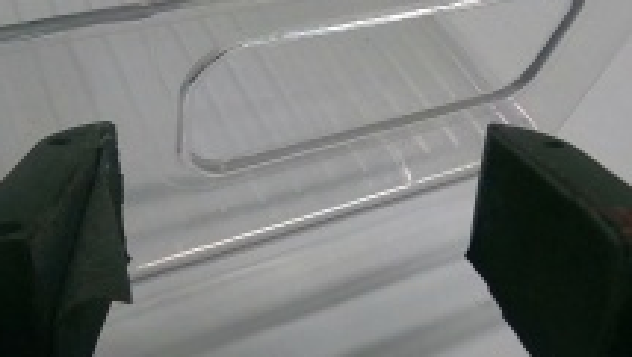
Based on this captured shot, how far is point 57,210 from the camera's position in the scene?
0.076 metres

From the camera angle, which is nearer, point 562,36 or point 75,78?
point 75,78

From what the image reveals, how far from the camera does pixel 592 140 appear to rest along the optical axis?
207 millimetres

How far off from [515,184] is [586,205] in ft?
0.050

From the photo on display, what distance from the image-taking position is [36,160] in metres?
0.088

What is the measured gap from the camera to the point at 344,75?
19.9cm

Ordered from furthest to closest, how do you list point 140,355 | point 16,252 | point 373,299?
point 373,299
point 140,355
point 16,252

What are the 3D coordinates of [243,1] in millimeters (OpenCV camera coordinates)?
(-10, -25, 91)

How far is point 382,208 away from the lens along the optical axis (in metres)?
0.172

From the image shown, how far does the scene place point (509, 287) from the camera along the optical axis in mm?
99

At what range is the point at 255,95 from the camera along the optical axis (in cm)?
18.6

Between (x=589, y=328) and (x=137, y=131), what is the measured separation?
0.237ft

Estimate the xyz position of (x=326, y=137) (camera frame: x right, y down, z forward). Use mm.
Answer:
(2, -11, 182)

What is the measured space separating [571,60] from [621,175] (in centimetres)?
5.6

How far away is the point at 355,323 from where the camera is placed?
0.150m

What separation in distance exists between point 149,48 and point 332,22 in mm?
31
